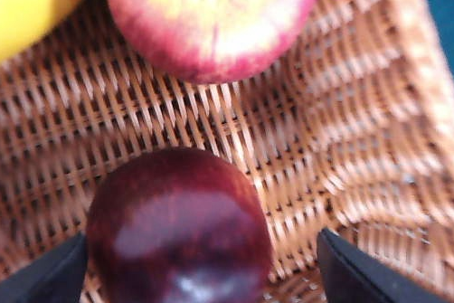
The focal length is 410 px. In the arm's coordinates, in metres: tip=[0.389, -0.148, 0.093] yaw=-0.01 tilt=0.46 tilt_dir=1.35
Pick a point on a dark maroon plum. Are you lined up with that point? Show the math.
Dark maroon plum: pixel (180, 258)
Where the gripper would land: (207, 242)
Offset right in the image ≈ -0.008 m
Offset up in the image ≈ -0.003 m
Image right, in the arm's axes = (cos(yaw), sin(yaw)) = (cos(-0.01), sin(-0.01)) = (1.000, -0.010)
Image up, in the arm's axes = (-sin(yaw), cos(yaw)) = (0.010, 1.000)
Move = offset right × image right + offset up × image up = -0.008 × (1.000, -0.010) + (-0.003) × (0.010, 1.000) = (-0.008, -0.003) m
Goal = tip + move = (0.389, -0.148) + (-0.008, -0.003) = (0.381, -0.151) m
Length of the move = √((-0.008)² + (-0.003)²) = 0.009 m
Lined up (within 0.02 m)? 0.009 < 0.02, so yes
